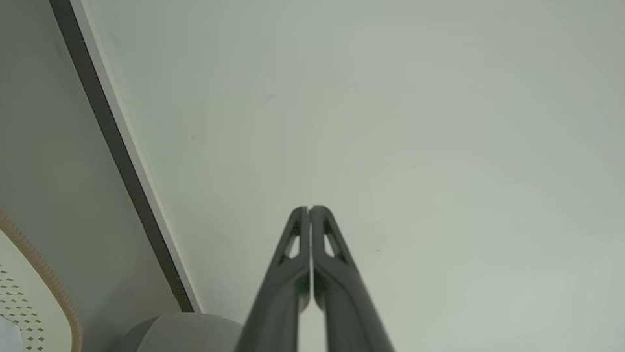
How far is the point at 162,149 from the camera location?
0.699 meters

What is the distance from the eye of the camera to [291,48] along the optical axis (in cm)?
59.2

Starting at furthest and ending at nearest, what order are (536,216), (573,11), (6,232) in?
(536,216)
(573,11)
(6,232)

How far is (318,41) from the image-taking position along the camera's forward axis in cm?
58.5

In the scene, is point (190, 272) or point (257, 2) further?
point (190, 272)

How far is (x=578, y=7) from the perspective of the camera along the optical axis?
1.761ft

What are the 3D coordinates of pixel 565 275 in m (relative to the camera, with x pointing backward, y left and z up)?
(-0.832, -0.675, -0.265)

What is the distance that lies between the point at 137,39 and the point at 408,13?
19.53 inches

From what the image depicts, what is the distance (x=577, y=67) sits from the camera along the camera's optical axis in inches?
22.93

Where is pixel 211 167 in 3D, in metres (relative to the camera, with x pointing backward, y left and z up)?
(-0.718, 0.230, 0.020)

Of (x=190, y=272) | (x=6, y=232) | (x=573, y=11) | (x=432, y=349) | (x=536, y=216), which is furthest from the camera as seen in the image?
(x=432, y=349)

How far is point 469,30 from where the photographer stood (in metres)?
0.567

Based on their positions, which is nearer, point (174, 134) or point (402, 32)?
point (402, 32)

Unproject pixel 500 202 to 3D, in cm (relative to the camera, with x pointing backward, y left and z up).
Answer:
(-73.2, -43.2, -6.2)

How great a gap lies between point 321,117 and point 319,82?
0.225 ft

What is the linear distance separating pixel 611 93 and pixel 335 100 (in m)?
0.522

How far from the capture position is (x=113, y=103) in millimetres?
640

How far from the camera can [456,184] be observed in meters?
0.716

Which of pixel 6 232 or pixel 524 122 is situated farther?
pixel 524 122

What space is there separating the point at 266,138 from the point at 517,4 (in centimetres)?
50.8

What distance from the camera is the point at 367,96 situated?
63.0cm

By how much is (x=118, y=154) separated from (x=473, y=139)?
0.772 meters

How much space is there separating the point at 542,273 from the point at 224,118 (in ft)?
2.923
